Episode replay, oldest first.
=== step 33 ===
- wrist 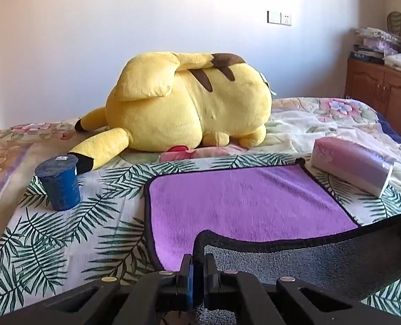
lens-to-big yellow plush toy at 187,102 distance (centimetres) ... 54.4
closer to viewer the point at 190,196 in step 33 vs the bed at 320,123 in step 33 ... point at 190,196 in step 33
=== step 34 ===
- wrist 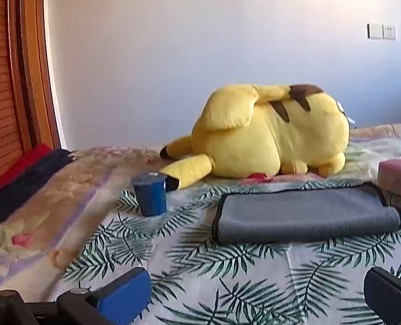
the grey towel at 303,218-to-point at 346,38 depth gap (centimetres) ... 107.3
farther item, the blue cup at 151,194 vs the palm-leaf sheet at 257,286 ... blue cup
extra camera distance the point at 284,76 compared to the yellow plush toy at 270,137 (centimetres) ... 92.9
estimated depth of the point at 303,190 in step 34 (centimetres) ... 59.9
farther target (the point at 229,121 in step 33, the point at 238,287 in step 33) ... point at 229,121 in step 33
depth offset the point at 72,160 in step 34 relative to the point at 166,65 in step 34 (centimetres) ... -80.5
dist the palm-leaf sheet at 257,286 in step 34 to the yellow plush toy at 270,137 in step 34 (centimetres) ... 44.7
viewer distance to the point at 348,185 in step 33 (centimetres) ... 40.9
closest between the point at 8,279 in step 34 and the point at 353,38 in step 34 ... point at 8,279 in step 34
